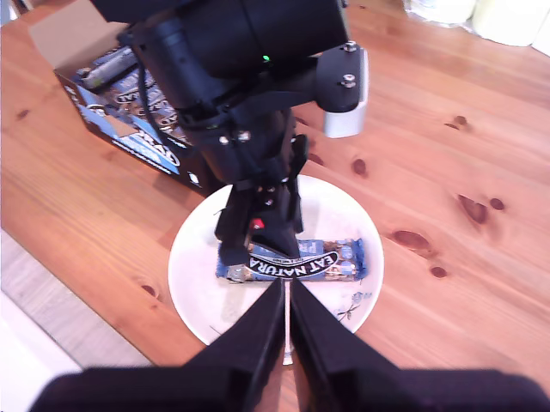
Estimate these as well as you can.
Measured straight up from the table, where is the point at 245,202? 146mm
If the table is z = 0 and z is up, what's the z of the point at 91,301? 0mm
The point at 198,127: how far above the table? 194mm
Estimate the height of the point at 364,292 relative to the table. 25mm
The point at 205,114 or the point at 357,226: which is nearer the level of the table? the point at 357,226
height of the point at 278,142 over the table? 167mm
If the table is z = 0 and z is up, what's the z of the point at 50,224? 0mm
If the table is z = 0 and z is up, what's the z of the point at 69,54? 93mm
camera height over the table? 347mm
